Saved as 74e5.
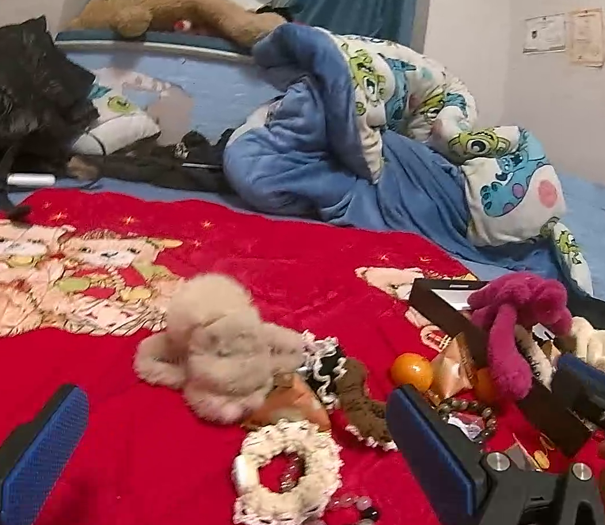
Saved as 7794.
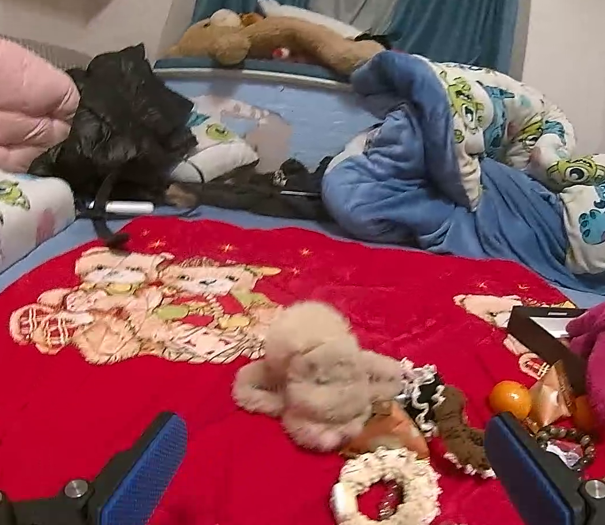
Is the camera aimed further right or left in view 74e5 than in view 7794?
right
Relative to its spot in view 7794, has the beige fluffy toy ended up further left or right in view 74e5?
left
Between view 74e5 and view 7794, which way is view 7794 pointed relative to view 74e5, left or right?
left
